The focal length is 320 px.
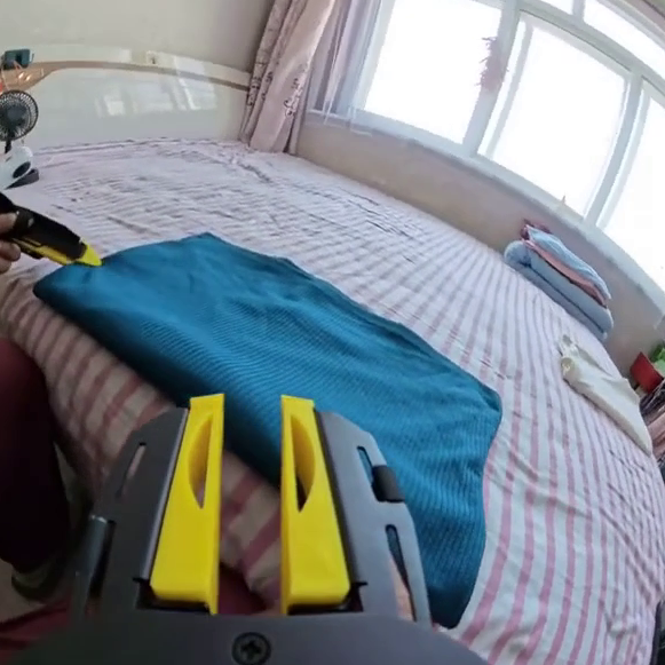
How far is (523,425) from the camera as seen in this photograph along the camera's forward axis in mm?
483

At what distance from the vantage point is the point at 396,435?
13.04 inches

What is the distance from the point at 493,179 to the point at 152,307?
2.356m

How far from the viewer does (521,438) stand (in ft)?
1.473

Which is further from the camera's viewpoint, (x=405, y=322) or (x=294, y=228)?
(x=294, y=228)

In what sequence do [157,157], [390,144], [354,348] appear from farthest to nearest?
[390,144], [157,157], [354,348]

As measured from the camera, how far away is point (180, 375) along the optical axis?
0.261 m

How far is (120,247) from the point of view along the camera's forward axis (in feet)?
1.727

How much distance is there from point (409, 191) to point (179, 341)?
7.714 ft

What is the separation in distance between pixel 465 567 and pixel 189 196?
1075mm

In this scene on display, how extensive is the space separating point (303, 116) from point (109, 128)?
1481mm

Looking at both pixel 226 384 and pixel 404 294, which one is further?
pixel 404 294

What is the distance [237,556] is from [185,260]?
0.462 meters

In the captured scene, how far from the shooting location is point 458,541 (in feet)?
0.739

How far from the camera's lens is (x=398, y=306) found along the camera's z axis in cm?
66.4

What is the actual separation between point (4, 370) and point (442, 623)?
54.0cm

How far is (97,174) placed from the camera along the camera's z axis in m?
0.930

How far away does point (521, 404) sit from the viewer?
0.534 m

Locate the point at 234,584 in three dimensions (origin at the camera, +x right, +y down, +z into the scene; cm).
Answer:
(-7.5, 21.2, 20.7)

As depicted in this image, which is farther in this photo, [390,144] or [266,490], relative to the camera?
[390,144]

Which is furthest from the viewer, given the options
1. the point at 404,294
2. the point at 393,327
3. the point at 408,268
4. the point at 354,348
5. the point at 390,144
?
the point at 390,144

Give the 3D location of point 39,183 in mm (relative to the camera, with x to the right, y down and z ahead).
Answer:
(-951, -597, 766)

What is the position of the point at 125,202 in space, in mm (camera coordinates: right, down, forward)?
(-544, -396, 751)
